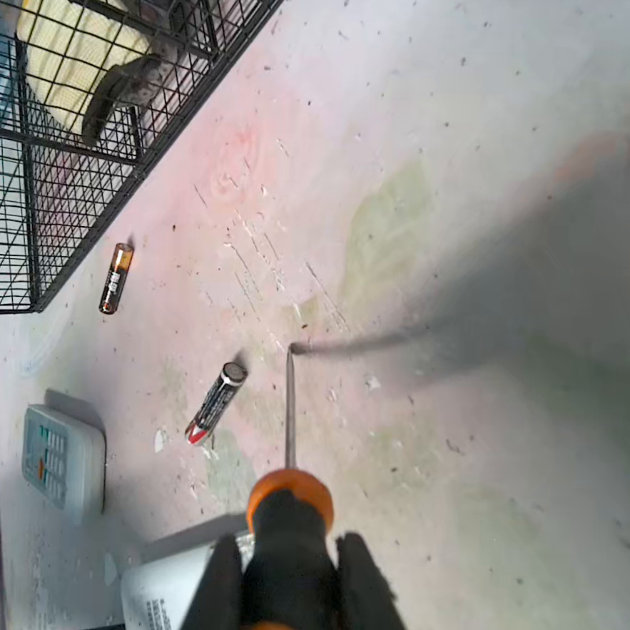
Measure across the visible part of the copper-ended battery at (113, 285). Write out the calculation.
Physical size ≈ 4.7 cm
Edges: (105, 315), (127, 241)
Size in the image = √((127 - 105)² + (315 - 241)²) = 77 px
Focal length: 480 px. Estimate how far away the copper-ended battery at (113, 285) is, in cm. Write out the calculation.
Depth = focal length × physical size / size in the image = 480 × 4.7 / 77 = 29.3 cm
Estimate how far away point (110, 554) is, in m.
0.297
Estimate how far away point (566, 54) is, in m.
0.116
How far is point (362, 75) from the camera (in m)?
0.164
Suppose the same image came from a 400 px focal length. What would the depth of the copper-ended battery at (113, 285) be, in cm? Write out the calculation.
Depth = focal length × physical size / size in the image = 400 × 4.7 / 77 = 24.4 cm
